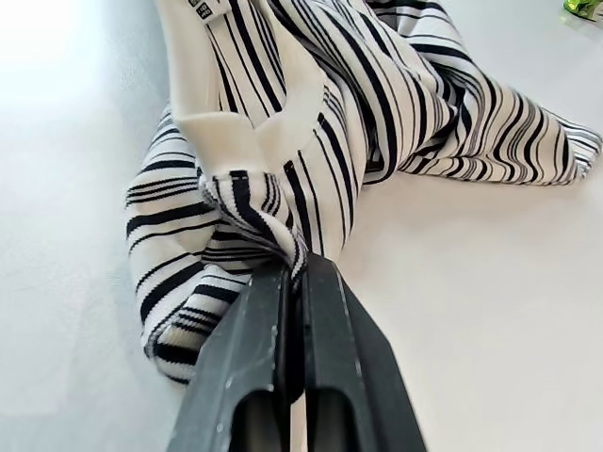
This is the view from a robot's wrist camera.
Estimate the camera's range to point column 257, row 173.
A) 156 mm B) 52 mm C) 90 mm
C
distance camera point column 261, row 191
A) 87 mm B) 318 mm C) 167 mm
A
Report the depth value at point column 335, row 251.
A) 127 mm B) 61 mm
A
